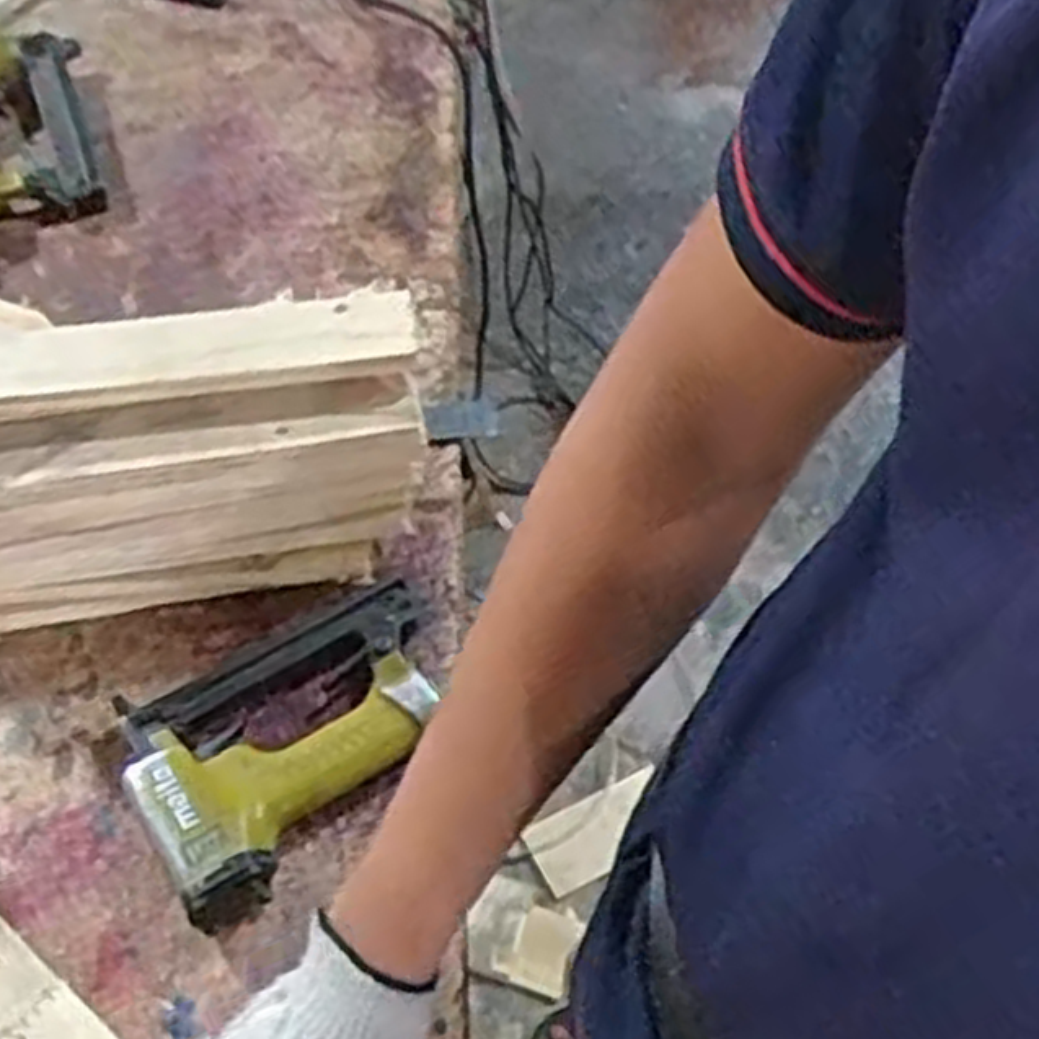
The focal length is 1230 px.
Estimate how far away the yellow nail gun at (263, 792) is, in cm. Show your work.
Edge pixels: (145, 830), (439, 697)
Physical size ≈ 17.2 cm
Size in pixels = √((439 - 145)² + (830 - 697)²) = 323 px
Depth = focal length × physical size / size in pixels = 1230 × 17.2 / 323 = 65.5 cm
